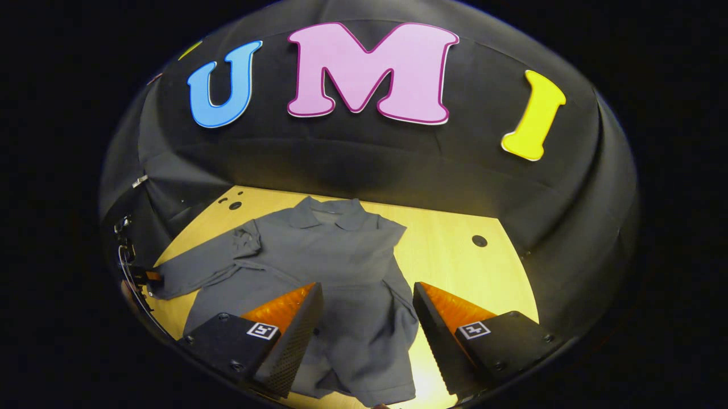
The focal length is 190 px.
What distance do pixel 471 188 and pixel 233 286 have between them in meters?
0.707

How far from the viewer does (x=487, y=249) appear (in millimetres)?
453

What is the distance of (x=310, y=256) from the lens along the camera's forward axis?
1.327 ft

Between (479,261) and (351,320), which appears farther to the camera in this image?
(479,261)

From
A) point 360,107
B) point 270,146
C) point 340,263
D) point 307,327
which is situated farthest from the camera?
point 270,146

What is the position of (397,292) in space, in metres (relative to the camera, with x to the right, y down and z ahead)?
(0.066, 0.189, 0.325)

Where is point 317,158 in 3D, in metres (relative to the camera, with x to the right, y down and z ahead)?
(-0.131, -0.159, 0.475)

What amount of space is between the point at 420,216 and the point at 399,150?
0.262 meters

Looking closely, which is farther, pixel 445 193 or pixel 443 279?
pixel 445 193

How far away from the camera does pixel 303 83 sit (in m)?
0.292

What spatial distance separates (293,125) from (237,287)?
45.9 centimetres

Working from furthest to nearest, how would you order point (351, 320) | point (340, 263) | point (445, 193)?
point (445, 193), point (340, 263), point (351, 320)

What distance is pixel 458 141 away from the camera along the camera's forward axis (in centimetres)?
37.2

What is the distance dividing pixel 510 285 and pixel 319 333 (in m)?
0.485

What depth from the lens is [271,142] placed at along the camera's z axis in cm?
43.5

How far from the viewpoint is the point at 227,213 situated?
1.769 feet

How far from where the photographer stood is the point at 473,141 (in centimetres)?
36.1

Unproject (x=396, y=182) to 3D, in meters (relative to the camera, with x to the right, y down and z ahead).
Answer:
(0.092, -0.088, 0.517)

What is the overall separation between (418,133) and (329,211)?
357 mm

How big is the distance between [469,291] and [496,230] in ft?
1.047

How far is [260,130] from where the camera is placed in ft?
1.308

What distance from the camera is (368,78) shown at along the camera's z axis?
0.280m

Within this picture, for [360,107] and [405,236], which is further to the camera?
[405,236]
